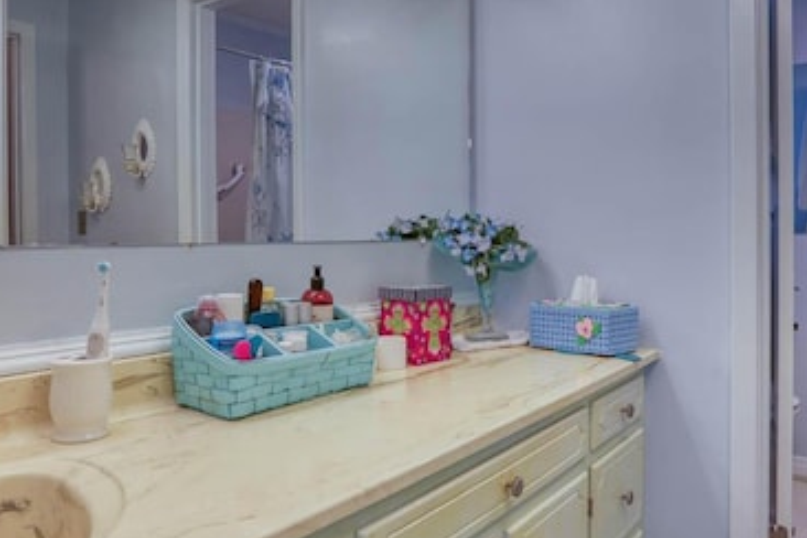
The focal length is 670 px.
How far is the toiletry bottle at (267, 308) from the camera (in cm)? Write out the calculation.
Edges: (265, 285), (266, 328)
Actual size ≈ 8.7 cm
Apparent size = sqrt((266 - 265)^2 + (328 - 285)^2) = 43 px
Depth = focal length * actual size / apparent size = 670 * 8.7 / 43 = 135.6 cm
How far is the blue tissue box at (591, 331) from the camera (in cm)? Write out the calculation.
Edges: (528, 326), (640, 331)
Actual size ≈ 28.6 cm
Apparent size = sqrt((640 - 528)^2 + (331 - 326)^2) = 112 px
Depth = focal length * actual size / apparent size = 670 * 28.6 / 112 = 171.1 cm
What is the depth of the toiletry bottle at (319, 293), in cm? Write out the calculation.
Edges: (313, 267), (333, 319)
Actual size ≈ 12.1 cm
Apparent size = sqrt((333 - 313)^2 + (319 - 267)^2) = 56 px
Depth = focal length * actual size / apparent size = 670 * 12.1 / 56 = 144.8 cm
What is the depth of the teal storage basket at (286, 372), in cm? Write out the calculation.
Edges: (170, 363), (375, 366)
Actual size ≈ 35.9 cm
Apparent size = sqrt((375 - 170)^2 + (366 - 363)^2) = 205 px
Depth = focal length * actual size / apparent size = 670 * 35.9 / 205 = 117.3 cm
